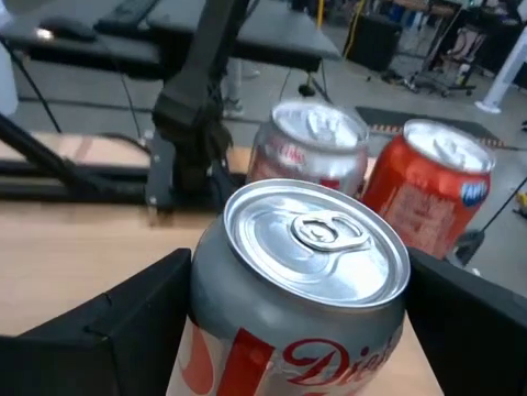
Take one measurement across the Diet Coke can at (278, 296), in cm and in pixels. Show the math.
True size ≈ 5.6 cm
Endpoints: (191, 279), (402, 321)
Size in the image = √((402 − 191)² + (321 − 279)²) = 215 px
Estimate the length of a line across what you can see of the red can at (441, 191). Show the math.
True size ≈ 6.1 cm
Endpoints: (381, 153), (474, 213)
Size in the image = √((474 − 381)² + (213 − 153)²) = 111 px
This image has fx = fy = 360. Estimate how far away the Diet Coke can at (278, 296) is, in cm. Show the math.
Distance = focal length × true size / size in the image = 360 × 5.6 / 215 = 9.4 cm
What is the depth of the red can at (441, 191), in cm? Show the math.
Distance = focal length × true size / size in the image = 360 × 6.1 / 111 = 19.8 cm
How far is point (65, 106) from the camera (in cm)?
231.5
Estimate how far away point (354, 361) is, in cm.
8.5
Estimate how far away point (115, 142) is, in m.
0.612
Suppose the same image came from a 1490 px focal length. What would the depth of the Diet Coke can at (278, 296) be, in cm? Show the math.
Distance = focal length × true size / size in the image = 1490 × 5.6 / 215 = 38.8 cm
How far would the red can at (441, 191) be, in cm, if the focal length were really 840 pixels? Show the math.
Distance = focal length × true size / size in the image = 840 × 6.1 / 111 = 46.2 cm
